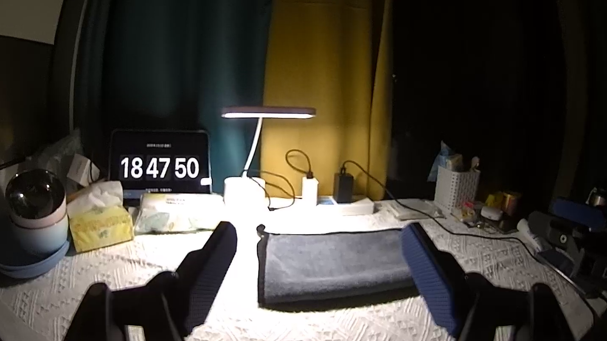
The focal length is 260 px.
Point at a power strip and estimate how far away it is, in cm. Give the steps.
Pixel: (354, 208)
Edges: (316, 205), (374, 206)
Span in the image = sqrt((374 - 316)^2 + (206 - 205)^2) = 58 px
True span: about 14.3 cm
Distance = focal length * true span / span in the image = 260 * 14.3 / 58 = 64.1 cm
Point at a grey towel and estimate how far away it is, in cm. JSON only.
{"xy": [335, 266], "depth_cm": 38.2}
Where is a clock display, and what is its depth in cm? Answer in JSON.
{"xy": [161, 164], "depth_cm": 51.3}
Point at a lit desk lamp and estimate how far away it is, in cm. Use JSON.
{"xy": [269, 113], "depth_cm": 40.1}
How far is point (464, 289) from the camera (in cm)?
6.5
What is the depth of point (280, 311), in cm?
28.3
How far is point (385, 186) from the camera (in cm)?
70.7
